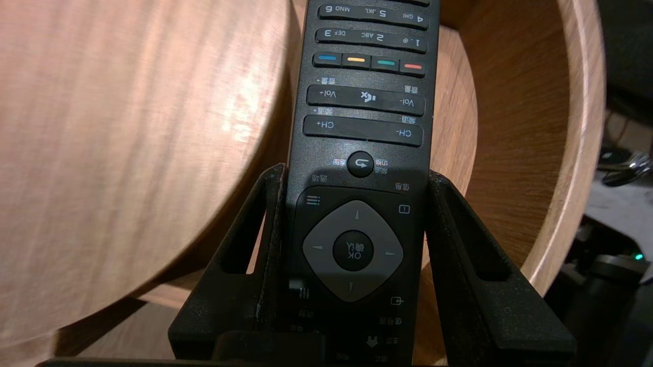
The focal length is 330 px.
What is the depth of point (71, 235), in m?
0.181
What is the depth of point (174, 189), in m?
0.185
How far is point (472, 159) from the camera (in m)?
0.287
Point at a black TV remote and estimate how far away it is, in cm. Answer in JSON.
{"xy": [366, 93], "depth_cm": 9.6}
